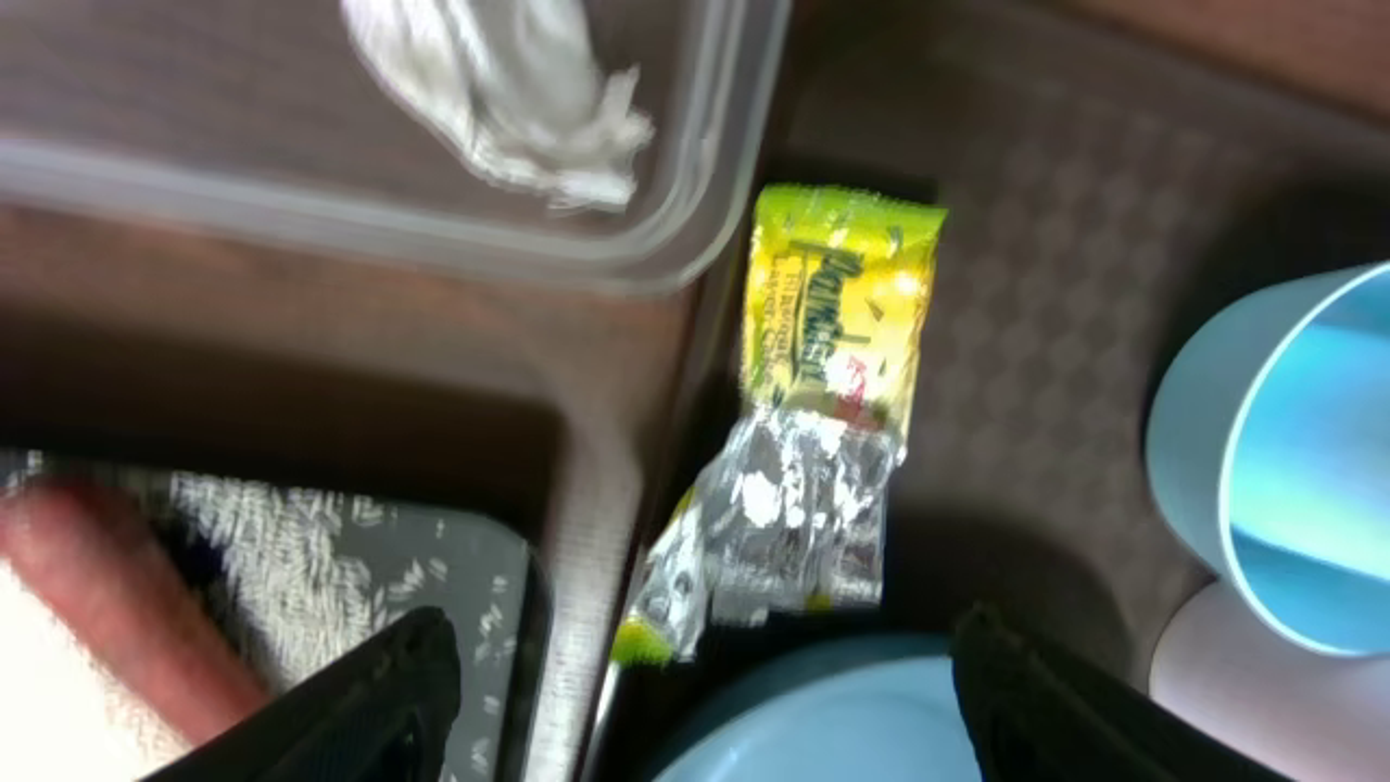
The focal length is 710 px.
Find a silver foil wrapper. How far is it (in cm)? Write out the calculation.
Pixel: (769, 546)
Endpoints: (752, 624), (785, 409)
Size in the image = sqrt((785 - 752)^2 + (624 - 409)^2) = 218 px
True size ≈ 7.0 cm
Distance = focal length * true size / size in the image = 710 * 7.0 / 218 = 22.8 cm
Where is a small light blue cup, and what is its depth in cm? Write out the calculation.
Pixel: (1267, 446)
Endpoints: (1268, 289), (1268, 624)
Size in the image = 624 - 289 = 335 px
True size ≈ 9.9 cm
Distance = focal length * true size / size in the image = 710 * 9.9 / 335 = 21.0 cm
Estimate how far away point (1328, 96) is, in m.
0.22
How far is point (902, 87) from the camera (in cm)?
20.8
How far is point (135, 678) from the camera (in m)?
0.19
